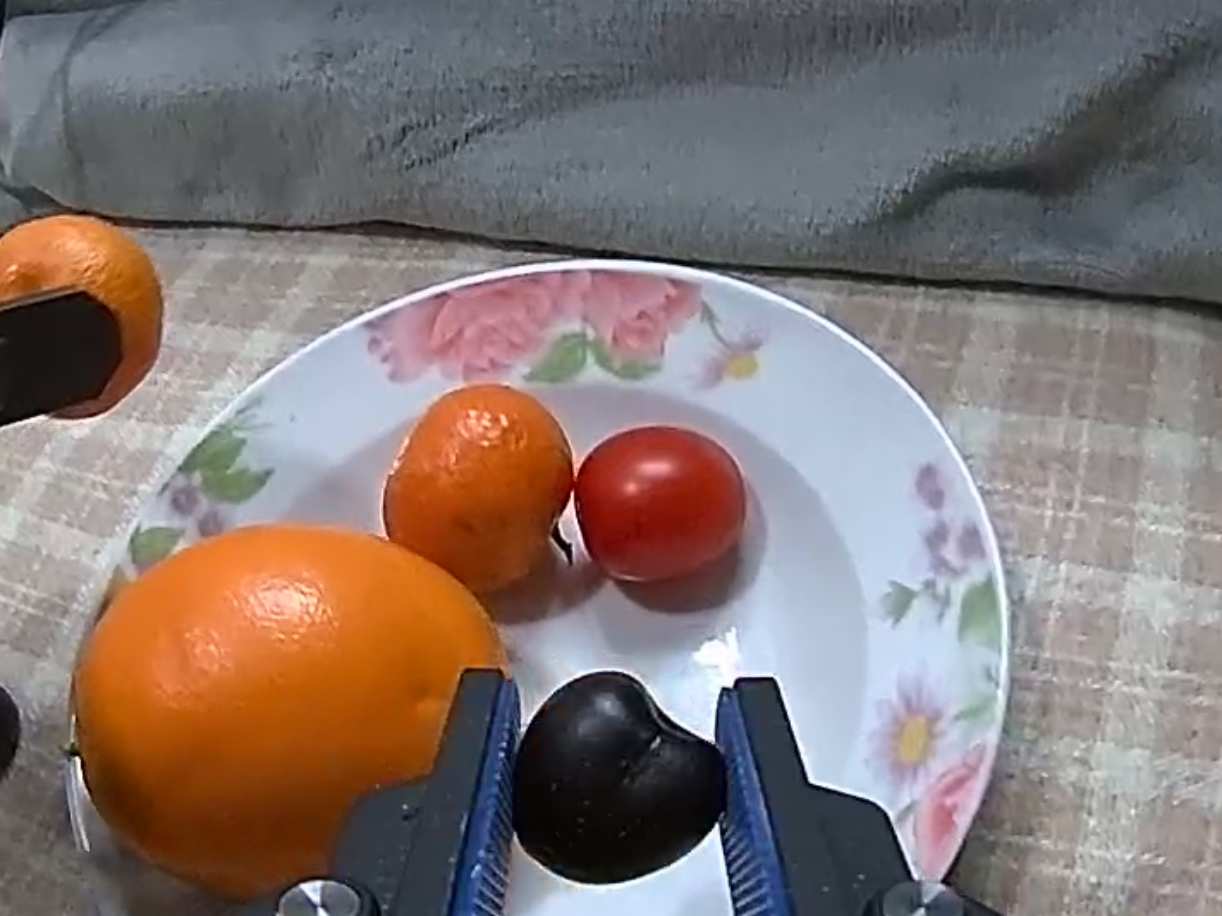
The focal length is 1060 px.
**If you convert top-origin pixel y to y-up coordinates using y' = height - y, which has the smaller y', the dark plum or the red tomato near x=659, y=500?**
The dark plum.

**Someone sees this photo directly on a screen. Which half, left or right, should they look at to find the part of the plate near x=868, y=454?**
Right.

